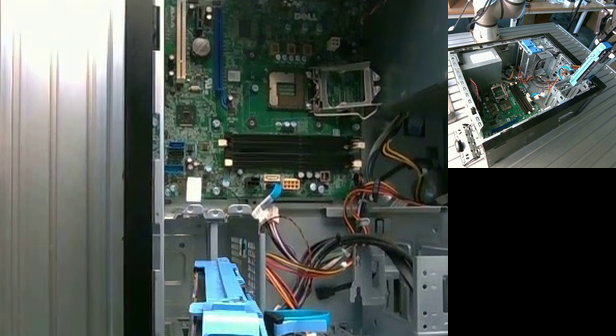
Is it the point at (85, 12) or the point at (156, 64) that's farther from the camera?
point at (85, 12)

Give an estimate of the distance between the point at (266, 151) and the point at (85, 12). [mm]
250

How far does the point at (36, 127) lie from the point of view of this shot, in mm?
434

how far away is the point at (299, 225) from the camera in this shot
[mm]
462

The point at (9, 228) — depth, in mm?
418

